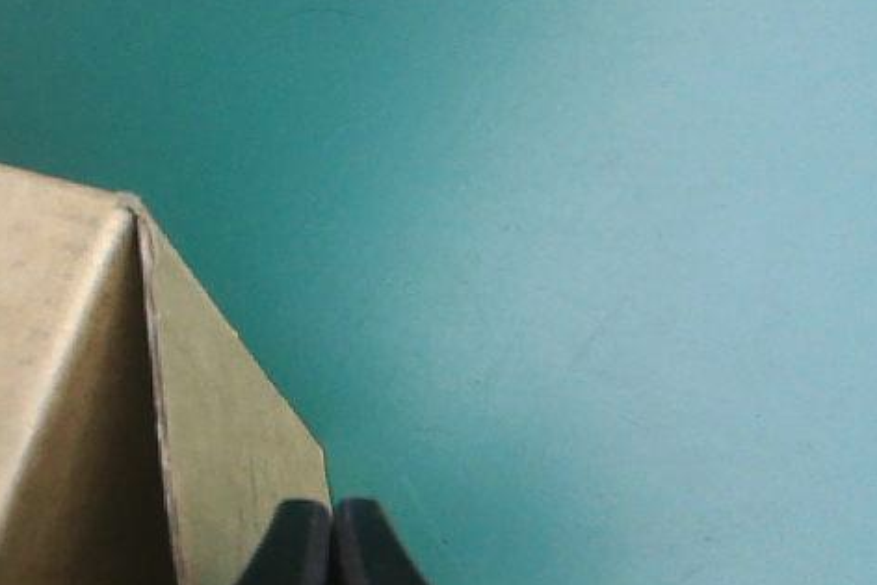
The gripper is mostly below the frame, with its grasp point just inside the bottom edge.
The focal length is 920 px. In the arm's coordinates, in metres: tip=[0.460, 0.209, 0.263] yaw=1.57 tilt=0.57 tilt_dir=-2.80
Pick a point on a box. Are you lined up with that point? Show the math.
Box: at (12, 455)
Going straight down, the gripper lands at: (431, 521)
Gap right in the image ≈ -0.037 m
Gap up in the image ≈ 0.013 m
Image right, in the arm's axes = (cos(yaw), sin(yaw)) = (cos(1.57), sin(1.57)) = (0.001, 1.000)
Image up, in the arm's axes = (-sin(yaw), cos(yaw)) = (-1.000, 0.001)
Move = gap right × image right + gap up × image up = -0.037 × (0.001, 1.000) + 0.013 × (-1.000, 0.001) = (-0.013, -0.037) m
Goal = tip + move = (0.460, 0.209) + (-0.013, -0.037) = (0.447, 0.172) m
Distance to move = √((-0.013)² + (-0.037)²) = 0.039 m
Lined up (within 0.02 m)? 0.039 ≥ 0.02, so no
